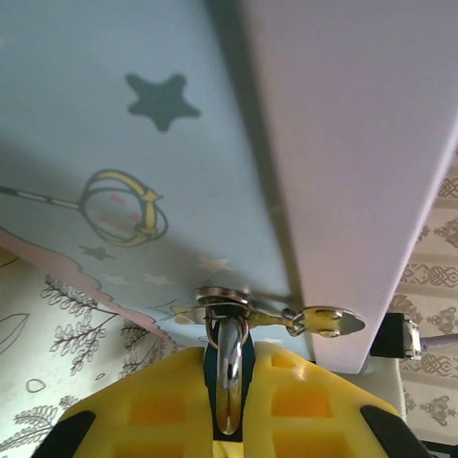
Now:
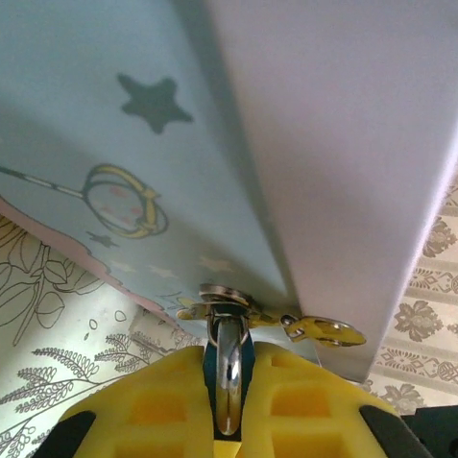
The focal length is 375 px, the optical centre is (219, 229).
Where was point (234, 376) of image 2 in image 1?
moved
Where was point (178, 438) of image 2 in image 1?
on the gripper
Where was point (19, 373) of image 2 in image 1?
out of view
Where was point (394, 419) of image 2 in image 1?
on the gripper
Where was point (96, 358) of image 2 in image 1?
[0, 445]
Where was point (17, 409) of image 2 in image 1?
out of view
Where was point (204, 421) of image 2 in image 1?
on the gripper
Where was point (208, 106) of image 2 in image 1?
moved
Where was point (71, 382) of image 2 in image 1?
out of view
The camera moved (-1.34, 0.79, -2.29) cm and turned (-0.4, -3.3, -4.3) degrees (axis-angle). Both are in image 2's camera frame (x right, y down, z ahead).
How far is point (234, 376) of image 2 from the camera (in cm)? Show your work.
Match in image 1: it moved, so can't triangulate
Depth by eye ≈ 7.1 cm
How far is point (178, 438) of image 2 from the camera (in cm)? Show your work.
Match in image 1: it moves with the camera, so can't triangulate
Depth by eye ≈ 5.7 cm
